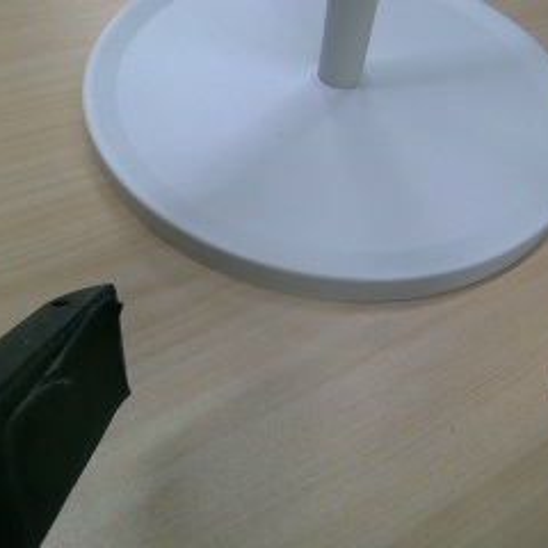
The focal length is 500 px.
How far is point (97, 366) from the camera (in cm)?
8.1
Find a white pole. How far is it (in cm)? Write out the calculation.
Position in the image: (343, 39)
Edge pixels: (322, 40), (365, 45)
Apparent size = √((365 - 322)² + (45 - 40)²) = 43 px
True size ≈ 1.7 cm
Distance from the camera = focal length · true size / apparent size = 500 · 1.7 / 43 = 19.8 cm
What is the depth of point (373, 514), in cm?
12.4
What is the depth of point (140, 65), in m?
0.197
